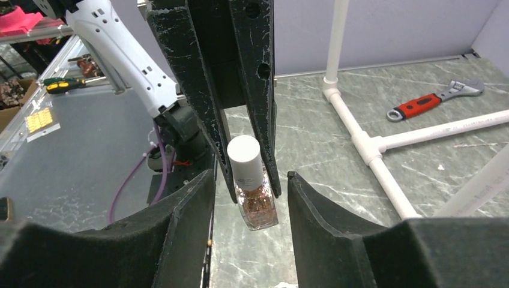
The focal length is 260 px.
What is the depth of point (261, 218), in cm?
15.5
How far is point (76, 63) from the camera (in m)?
0.871
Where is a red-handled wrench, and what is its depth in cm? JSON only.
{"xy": [470, 88], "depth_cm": 59.5}
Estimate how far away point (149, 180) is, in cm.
53.5
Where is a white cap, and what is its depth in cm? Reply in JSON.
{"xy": [242, 149], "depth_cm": 12.3}
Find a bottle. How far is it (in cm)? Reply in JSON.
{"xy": [253, 190], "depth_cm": 14.4}
